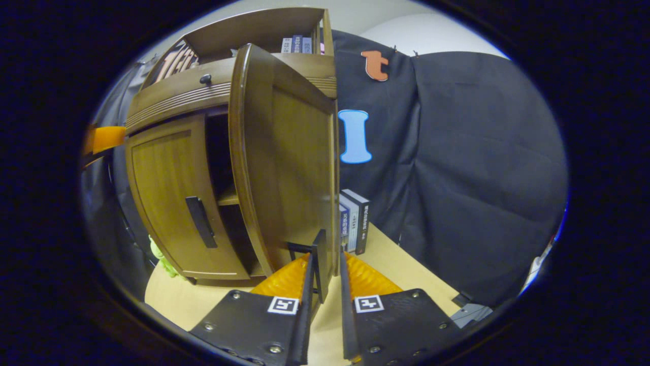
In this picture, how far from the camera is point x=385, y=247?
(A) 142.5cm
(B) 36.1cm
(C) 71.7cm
(C)
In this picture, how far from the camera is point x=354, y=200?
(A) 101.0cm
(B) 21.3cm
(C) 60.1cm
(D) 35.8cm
(C)
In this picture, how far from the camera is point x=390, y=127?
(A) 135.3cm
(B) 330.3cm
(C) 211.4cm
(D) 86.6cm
(D)
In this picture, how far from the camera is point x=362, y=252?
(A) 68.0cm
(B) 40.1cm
(A)
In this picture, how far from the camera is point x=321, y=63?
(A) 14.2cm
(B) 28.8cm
(B)
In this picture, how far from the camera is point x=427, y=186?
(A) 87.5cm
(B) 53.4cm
(A)
